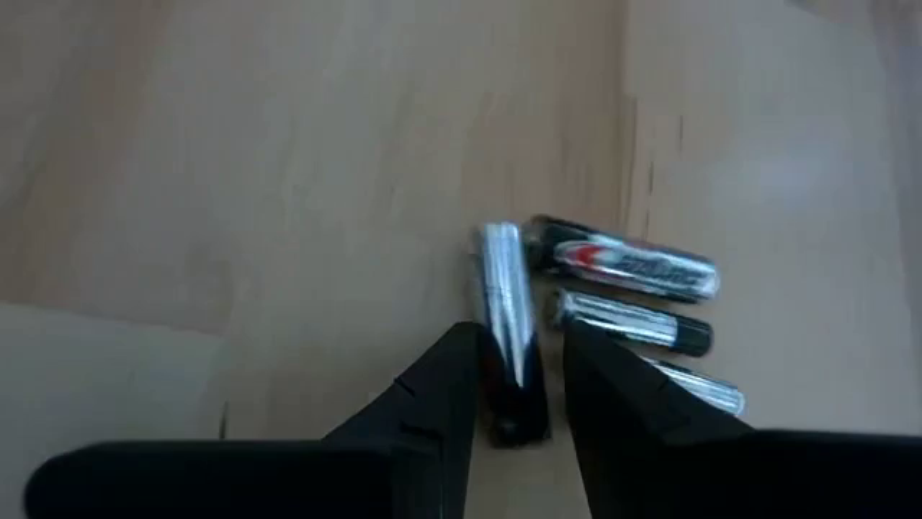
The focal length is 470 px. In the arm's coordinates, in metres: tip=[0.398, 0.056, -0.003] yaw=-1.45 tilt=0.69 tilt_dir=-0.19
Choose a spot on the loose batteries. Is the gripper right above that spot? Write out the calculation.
Loose batteries: pixel (620, 312)
Spot straight below the gripper: (510, 341)
Gap right in the image ≈ 0.027 m
Gap up in the image ≈ 0.008 m
Image right, in the arm's axes = (cos(yaw), sin(yaw)) = (cos(-1.45), sin(-1.45)) = (0.121, -0.993)
Image up, in the arm's axes = (-sin(yaw), cos(yaw)) = (0.993, 0.121)
Move = gap right × image right + gap up × image up = 0.027 × (0.121, -0.993) + 0.008 × (0.993, 0.121) = (0.011, -0.026) m
Target = tip + move = (0.398, 0.056) + (0.011, -0.026) = (0.409, 0.030) m
Distance to move = √(0.011² + (-0.026)²) = 0.028 m
Lined up (within 0.02 m)? 0.028 ≥ 0.02, so no
